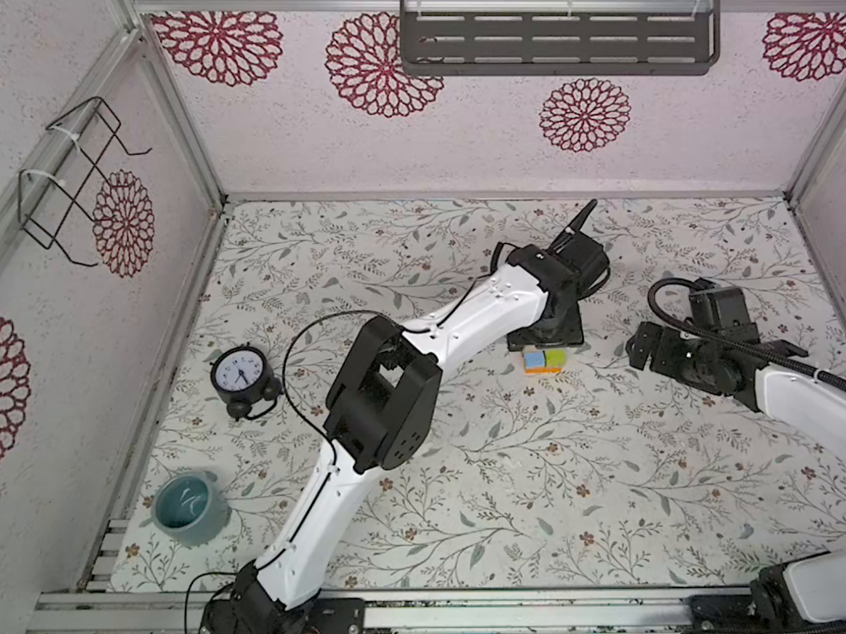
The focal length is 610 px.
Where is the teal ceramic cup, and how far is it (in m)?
(186, 504), 0.841 m
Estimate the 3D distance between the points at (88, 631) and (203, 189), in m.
0.760
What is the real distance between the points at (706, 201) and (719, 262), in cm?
16.4
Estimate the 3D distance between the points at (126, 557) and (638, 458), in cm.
71.5
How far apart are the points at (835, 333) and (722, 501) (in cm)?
37.9
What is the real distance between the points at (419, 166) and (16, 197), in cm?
68.1
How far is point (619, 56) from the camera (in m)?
0.962
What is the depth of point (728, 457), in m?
0.901
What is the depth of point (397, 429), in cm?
56.6
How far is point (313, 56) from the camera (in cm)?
104.3
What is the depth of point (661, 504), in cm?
86.0
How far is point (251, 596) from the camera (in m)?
0.654
